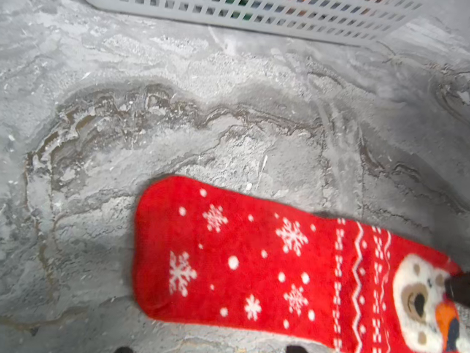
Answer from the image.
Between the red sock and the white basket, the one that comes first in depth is the red sock.
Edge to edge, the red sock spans 8 cm.
